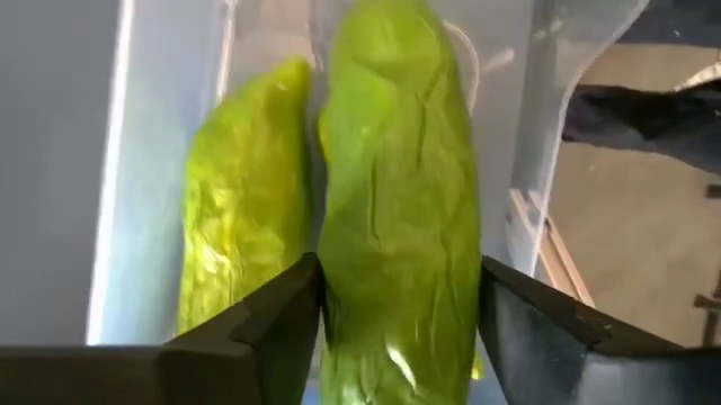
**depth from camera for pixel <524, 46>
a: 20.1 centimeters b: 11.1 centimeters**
a

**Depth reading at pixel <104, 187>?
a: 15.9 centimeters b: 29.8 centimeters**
a

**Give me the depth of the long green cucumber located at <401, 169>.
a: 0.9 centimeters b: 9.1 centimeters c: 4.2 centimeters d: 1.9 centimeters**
b

